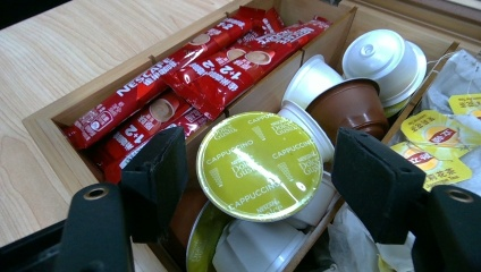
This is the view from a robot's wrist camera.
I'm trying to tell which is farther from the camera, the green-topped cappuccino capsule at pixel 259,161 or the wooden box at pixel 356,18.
the wooden box
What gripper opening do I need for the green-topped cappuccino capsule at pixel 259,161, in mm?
50 mm
